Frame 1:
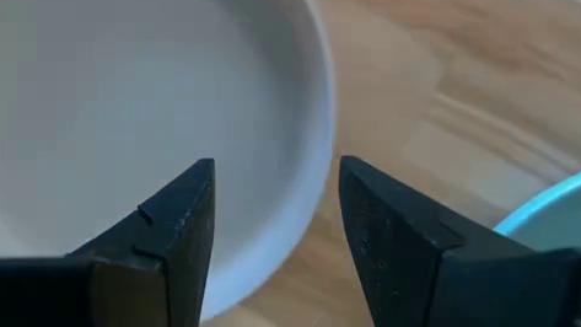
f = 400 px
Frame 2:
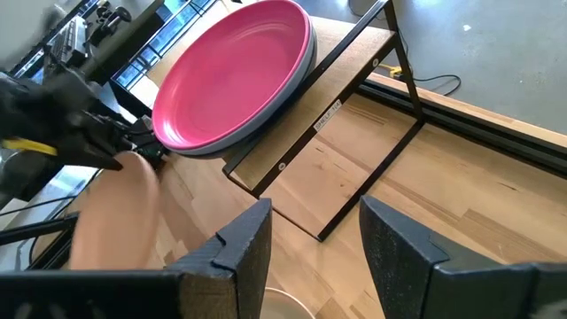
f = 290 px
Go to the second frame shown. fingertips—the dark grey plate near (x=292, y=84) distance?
15.3 centimetres
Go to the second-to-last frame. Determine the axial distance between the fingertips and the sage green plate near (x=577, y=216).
2.0 centimetres
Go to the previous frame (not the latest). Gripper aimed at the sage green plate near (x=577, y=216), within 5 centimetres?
no
